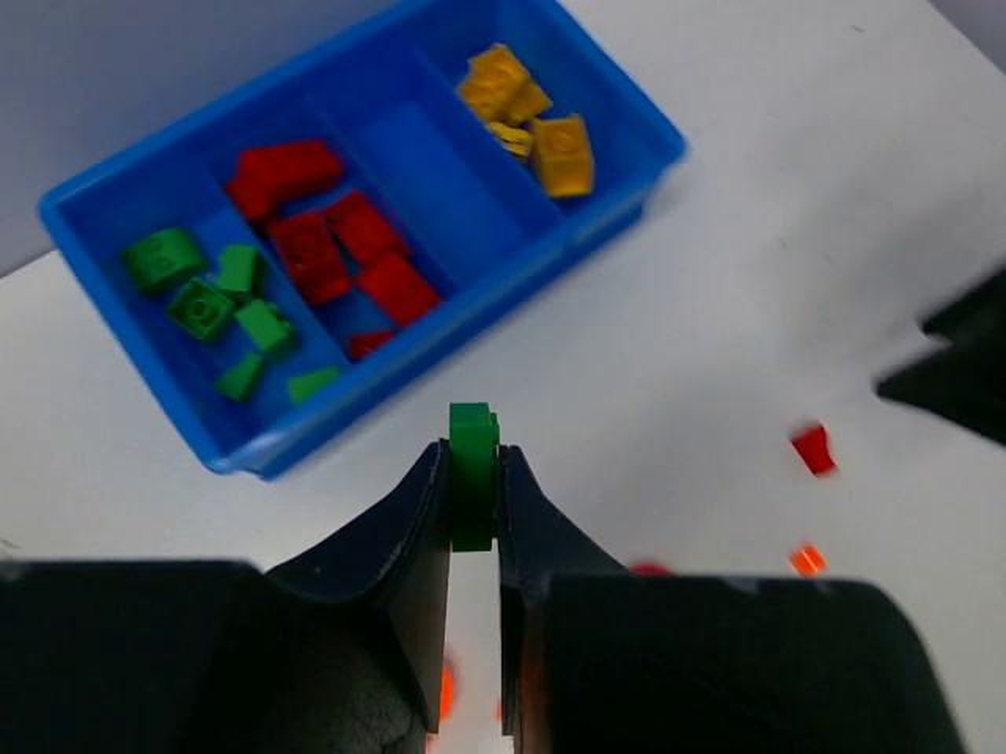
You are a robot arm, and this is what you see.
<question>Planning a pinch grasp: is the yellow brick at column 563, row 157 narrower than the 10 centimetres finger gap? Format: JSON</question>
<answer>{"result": true}</answer>
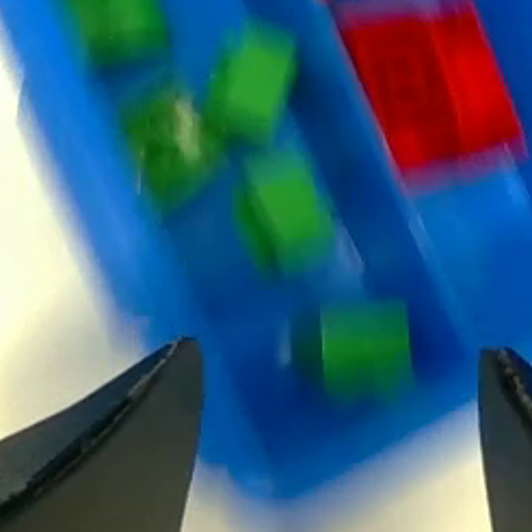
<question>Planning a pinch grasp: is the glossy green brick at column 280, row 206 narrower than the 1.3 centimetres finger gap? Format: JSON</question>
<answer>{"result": false}</answer>
